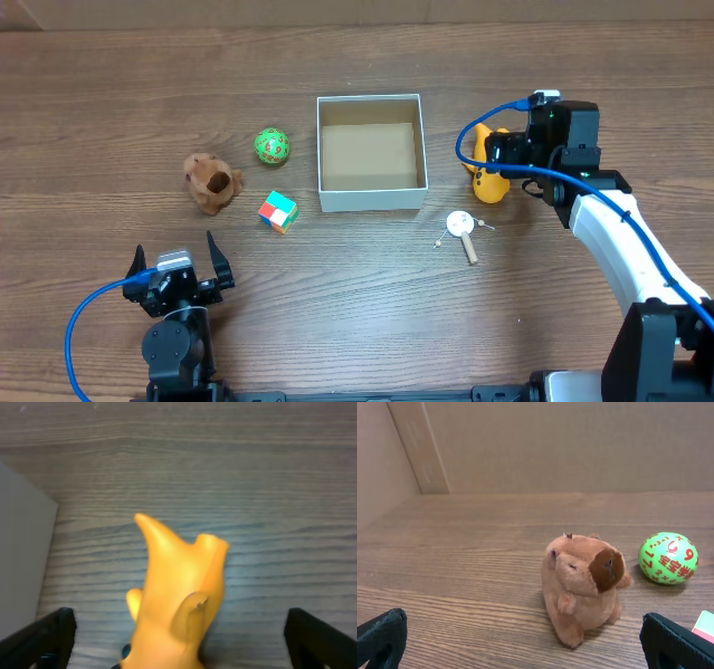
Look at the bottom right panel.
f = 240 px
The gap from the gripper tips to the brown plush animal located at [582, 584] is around 0.130 m.
